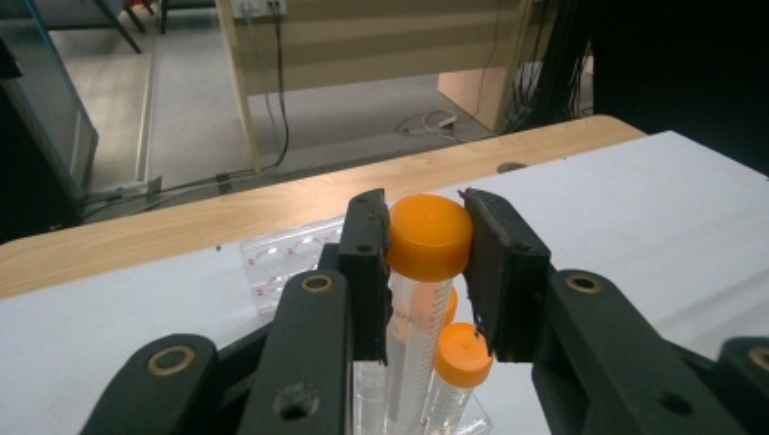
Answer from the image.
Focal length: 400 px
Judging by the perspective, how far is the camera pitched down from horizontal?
~40°
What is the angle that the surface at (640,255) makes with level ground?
~0°
